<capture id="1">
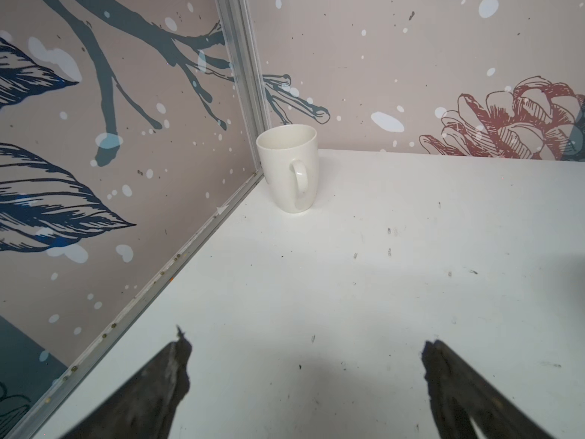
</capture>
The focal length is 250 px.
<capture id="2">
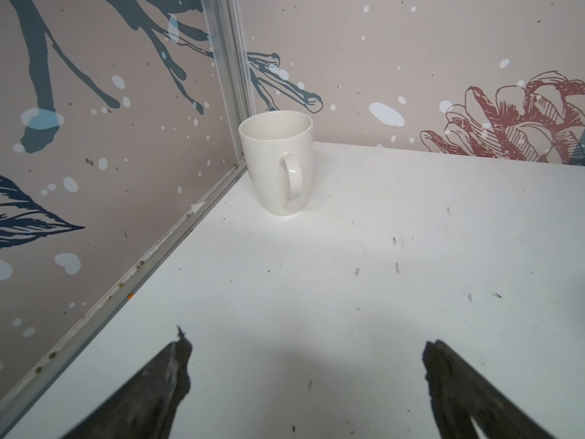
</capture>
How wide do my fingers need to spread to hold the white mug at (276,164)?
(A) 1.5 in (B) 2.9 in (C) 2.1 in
B

